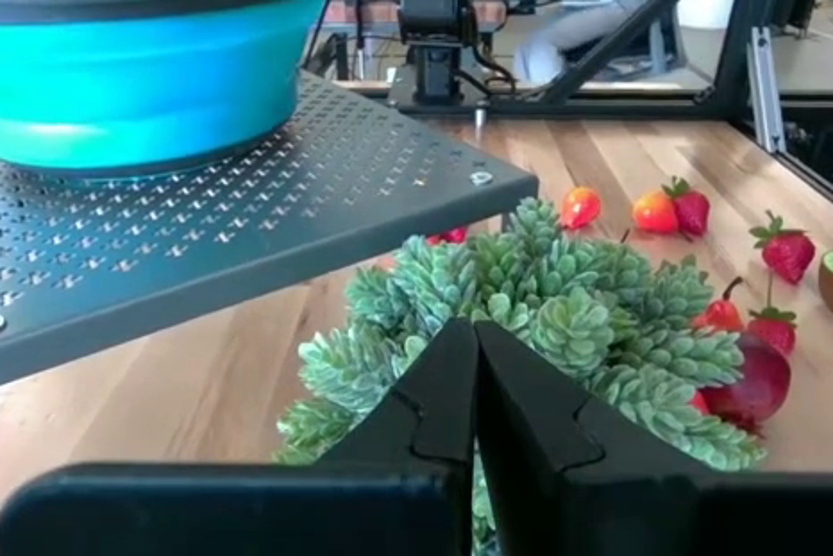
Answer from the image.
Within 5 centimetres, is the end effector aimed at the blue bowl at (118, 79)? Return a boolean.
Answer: false
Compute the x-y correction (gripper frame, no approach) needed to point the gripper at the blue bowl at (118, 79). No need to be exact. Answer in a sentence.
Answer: Move the gripper 12 centimetres left and 4 centimetres up.
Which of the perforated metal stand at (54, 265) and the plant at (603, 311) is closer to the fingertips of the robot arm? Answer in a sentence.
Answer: The plant is closer.
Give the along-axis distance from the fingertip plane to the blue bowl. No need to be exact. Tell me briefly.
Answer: Roughly 12 centimetres ahead of the tips.
